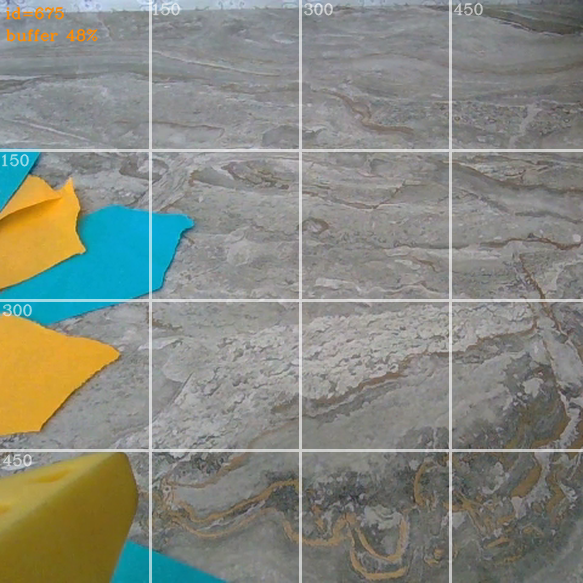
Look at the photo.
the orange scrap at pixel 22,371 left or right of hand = left
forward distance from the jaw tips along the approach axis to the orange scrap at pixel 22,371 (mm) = 77
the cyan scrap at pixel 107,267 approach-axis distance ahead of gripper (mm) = 124
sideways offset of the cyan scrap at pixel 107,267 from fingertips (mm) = left by 114
